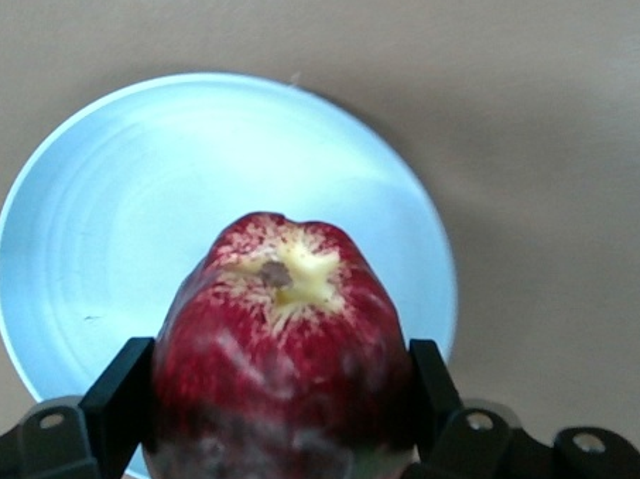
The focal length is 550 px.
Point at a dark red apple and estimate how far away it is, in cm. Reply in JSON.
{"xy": [280, 377], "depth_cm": 10.1}
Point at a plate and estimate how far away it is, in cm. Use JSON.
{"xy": [117, 205], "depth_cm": 24.3}
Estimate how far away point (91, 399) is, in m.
0.12
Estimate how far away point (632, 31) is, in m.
0.23
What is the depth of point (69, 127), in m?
0.22
